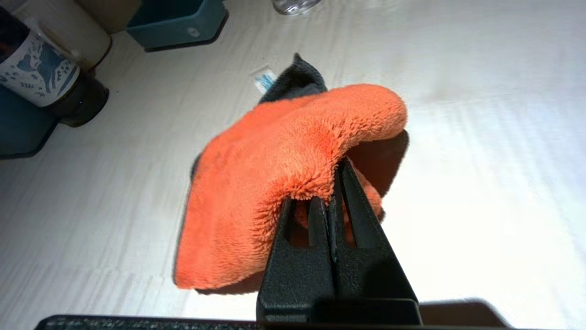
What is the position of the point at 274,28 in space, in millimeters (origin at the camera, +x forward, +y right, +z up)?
(311, -21, 147)

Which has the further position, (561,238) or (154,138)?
(154,138)

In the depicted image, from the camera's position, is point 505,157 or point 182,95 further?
point 182,95

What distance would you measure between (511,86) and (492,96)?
0.013 metres

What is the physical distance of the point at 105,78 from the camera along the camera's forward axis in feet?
1.268

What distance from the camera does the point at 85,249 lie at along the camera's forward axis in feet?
0.819

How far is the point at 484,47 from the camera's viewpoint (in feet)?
0.692

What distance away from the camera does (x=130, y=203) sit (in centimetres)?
25.8

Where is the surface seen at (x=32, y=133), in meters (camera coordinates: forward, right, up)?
(0.346, -0.308, 0.042)

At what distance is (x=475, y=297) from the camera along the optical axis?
0.473 ft

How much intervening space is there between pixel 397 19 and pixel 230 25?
188mm

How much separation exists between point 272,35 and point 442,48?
0.539 feet

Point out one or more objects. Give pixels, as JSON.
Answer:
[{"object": "orange fluffy cloth", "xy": [284, 165]}]

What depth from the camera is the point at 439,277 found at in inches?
6.04

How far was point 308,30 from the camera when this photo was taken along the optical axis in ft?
0.951

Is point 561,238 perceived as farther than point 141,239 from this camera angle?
No

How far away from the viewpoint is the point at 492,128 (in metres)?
0.181

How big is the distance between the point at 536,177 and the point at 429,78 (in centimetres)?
9.5
